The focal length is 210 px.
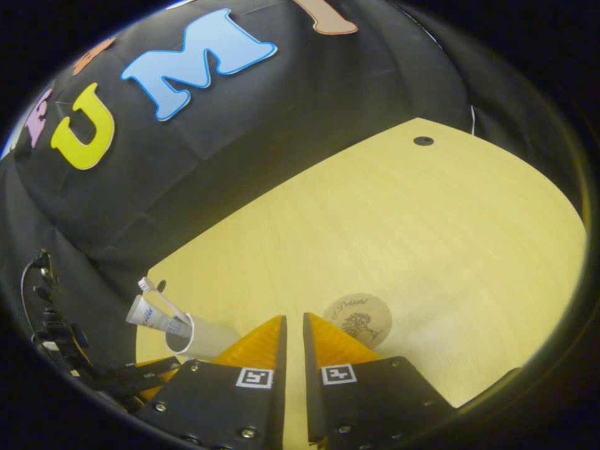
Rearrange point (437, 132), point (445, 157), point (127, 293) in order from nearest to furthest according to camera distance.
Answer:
1. point (445, 157)
2. point (437, 132)
3. point (127, 293)

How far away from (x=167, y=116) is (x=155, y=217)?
39.1cm

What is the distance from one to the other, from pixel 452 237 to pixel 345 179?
30.3cm

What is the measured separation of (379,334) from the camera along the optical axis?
7.81 inches

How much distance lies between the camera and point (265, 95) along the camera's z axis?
17.31 inches

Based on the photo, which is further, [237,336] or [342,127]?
[342,127]

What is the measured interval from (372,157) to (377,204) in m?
0.219

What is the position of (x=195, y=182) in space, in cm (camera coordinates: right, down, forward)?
(-32.1, -15.3, 55.0)

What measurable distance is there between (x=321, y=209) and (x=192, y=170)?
41.2cm

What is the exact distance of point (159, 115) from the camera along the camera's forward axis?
0.383 meters

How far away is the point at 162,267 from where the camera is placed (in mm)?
609

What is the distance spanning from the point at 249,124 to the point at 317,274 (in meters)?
0.479

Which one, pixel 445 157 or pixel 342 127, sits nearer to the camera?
pixel 445 157

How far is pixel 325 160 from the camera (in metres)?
0.604

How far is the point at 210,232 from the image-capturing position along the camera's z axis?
619mm

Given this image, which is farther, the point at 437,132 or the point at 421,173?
the point at 437,132

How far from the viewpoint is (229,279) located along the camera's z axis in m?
0.395

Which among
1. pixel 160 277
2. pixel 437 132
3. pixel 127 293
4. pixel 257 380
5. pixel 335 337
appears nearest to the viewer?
pixel 257 380

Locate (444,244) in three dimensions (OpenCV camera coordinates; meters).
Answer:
(0.215, 0.030, 0.240)

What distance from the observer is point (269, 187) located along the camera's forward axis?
628mm

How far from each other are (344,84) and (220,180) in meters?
0.522

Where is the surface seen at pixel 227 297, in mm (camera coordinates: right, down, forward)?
(-145, 164, 359)

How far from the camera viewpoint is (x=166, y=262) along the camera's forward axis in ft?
2.049
